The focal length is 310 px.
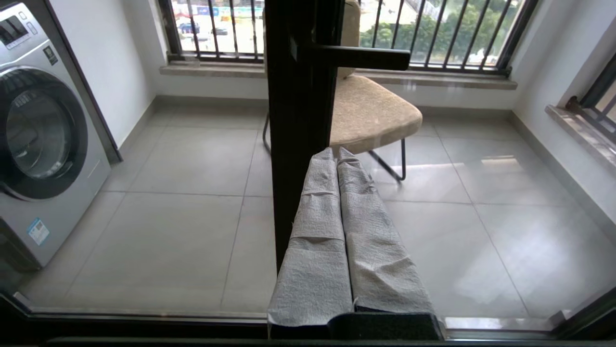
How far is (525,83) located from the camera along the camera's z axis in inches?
77.86

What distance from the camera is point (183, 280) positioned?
1216 mm

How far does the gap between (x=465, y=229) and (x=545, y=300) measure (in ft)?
1.27

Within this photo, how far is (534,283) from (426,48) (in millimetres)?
1422

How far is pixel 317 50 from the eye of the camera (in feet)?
1.06

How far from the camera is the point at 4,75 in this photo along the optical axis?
3.200 ft

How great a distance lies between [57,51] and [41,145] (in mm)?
375

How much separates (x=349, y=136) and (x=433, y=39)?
108.4cm

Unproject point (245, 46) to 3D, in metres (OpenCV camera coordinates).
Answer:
(-0.400, -0.842, 1.945)

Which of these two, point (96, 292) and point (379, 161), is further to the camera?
point (379, 161)

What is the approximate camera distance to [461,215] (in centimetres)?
150.1

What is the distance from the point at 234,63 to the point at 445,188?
1.48m

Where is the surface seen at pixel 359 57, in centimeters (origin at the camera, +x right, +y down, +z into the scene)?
(5.4, -13.3, 33.4)

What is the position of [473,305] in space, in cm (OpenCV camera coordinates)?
(63.4, 47.8, 119.7)

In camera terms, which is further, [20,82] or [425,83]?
[425,83]

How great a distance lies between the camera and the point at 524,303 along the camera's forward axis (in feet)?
3.97

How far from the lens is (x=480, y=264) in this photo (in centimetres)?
132.2

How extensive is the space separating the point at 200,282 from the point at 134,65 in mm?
1351

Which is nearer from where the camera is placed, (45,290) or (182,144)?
(45,290)

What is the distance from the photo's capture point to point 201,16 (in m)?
1.81

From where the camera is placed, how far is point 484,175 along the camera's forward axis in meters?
1.69
